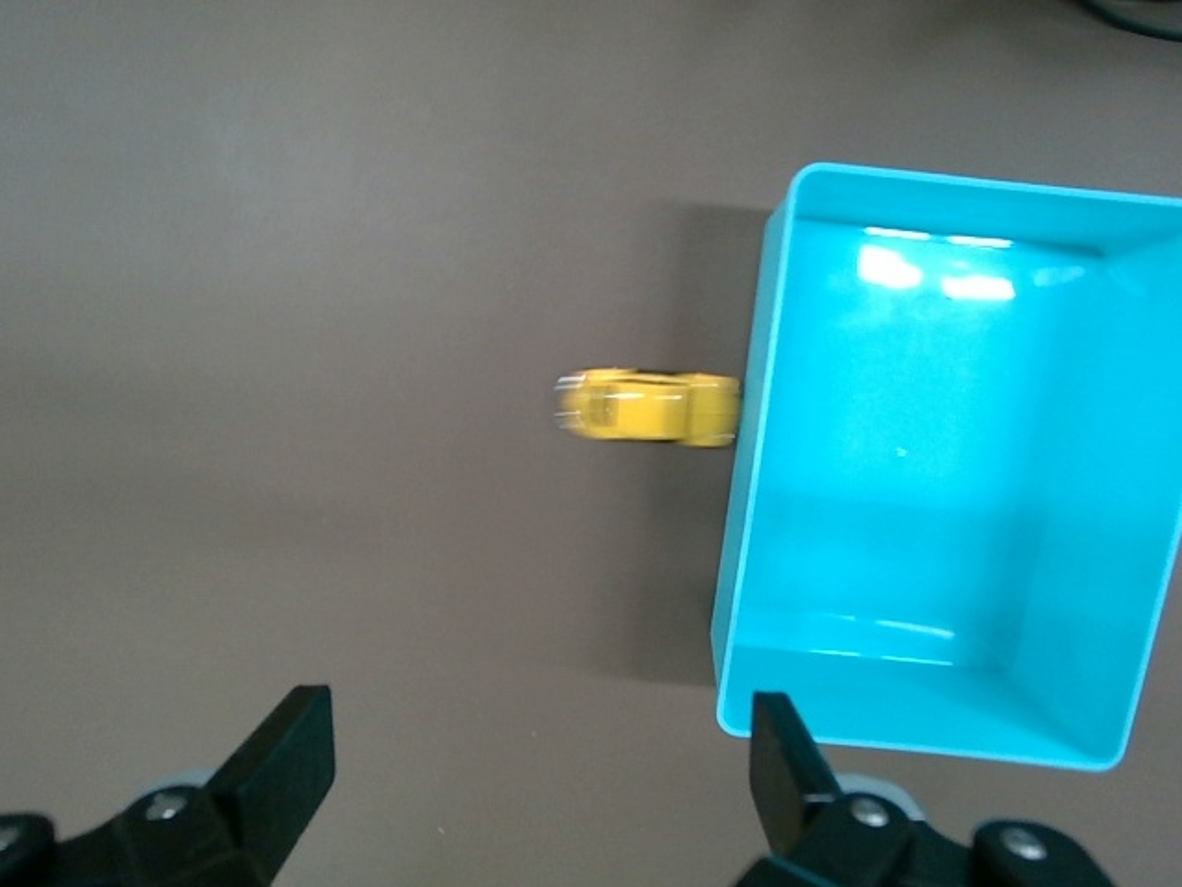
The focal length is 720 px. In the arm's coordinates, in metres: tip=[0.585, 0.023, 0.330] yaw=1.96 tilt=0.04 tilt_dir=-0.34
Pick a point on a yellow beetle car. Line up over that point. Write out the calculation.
Yellow beetle car: pixel (647, 405)
Where the gripper would land: (588, 462)
Error right in the picture ≈ 0.039 m
Error up in the picture ≈ 0.042 m
Picture right, in the arm's axes = (cos(yaw), sin(yaw)) = (cos(1.96), sin(1.96)) = (-0.379, 0.925)
Picture up, in the arm's axes = (-sin(yaw), cos(yaw)) = (-0.925, -0.379)
Move = error right · picture right + error up · picture up = 0.039 · (-0.379, 0.925) + 0.042 · (-0.925, -0.379) = (-0.054, 0.020) m
Target = tip + move = (0.585, 0.023) + (-0.054, 0.020) = (0.531, 0.043) m
Distance to move = √((-0.054)² + 0.020²) = 0.058 m
Lined up before the move (within 0.02 m)? 0.058 ≥ 0.02, so no
